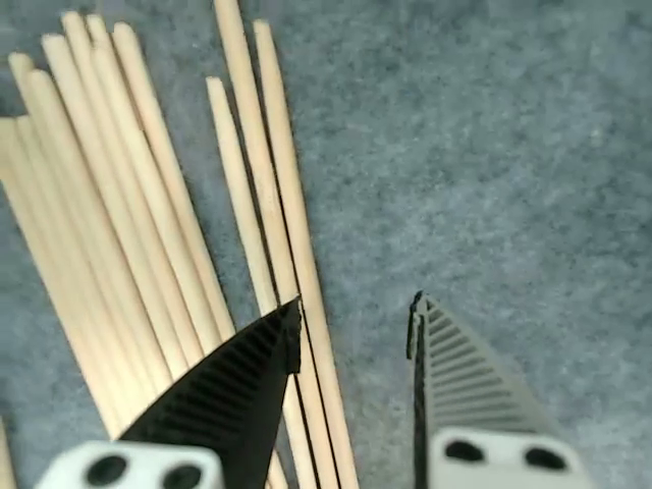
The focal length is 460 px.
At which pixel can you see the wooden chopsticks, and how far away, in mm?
[154,204], 127 mm

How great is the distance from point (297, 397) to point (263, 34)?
10.3 centimetres

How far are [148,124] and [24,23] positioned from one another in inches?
1.67

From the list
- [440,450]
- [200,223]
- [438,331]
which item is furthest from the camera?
[200,223]

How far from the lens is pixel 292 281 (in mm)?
131

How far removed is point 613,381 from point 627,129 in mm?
72

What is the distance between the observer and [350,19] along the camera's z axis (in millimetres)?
113

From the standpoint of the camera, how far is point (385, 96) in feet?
0.39

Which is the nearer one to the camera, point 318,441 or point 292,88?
point 292,88

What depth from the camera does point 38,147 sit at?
12.8 cm

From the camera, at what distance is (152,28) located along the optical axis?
0.12 metres

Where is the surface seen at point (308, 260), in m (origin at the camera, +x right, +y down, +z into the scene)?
(-0.005, 0.004, 0.129)

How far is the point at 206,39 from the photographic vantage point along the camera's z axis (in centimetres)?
11.7

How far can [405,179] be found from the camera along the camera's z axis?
0.12 meters

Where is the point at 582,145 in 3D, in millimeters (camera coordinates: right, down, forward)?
(65, -25, 117)

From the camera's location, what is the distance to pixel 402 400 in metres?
0.14

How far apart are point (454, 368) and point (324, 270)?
0.05 metres
